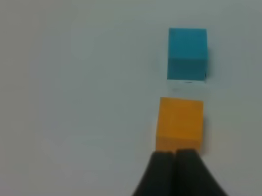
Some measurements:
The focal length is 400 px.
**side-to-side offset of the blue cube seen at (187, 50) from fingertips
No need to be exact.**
Right 37 mm

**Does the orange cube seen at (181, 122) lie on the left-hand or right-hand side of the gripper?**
Right

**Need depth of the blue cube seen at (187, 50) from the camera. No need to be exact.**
Roughly 410 mm

